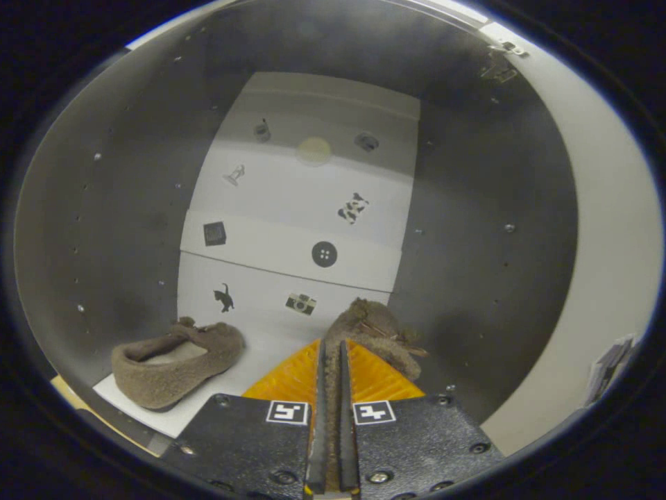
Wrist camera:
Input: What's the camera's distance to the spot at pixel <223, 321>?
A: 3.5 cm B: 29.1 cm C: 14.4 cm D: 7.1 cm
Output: B
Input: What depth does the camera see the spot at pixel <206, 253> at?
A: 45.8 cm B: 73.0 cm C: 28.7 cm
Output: C
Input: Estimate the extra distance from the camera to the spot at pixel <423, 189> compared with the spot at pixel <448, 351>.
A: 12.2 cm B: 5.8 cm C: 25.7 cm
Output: A
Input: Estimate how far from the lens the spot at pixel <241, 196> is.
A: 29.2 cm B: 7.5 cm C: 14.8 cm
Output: A
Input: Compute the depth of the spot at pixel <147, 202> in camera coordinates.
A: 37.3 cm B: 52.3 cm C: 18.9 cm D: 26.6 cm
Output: C
